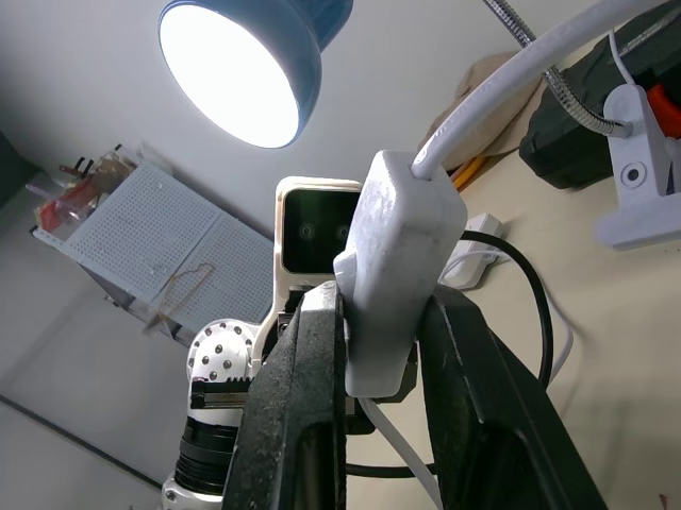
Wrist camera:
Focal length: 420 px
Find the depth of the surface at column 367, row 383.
10.8 cm or so.
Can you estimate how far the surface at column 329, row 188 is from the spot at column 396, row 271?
roughly 11.2 cm
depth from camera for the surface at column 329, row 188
Roughly 18.6 cm.
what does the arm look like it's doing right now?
Gripping a white plug or adapter
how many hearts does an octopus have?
An octopus has three hearts.
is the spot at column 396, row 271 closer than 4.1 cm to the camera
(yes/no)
No
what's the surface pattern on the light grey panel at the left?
Grid of small holes
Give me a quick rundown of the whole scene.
Two black gripper fingers are holding a white block-shaped piece with a thick white cable coming out of it. Behind it are a white and black robot arm, a lit blue lamp and a cream tabletop with more cables and a white power block. A light grey perforated panel with some clutter sits off to the left.
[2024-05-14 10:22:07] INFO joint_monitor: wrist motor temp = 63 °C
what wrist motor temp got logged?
63 °C
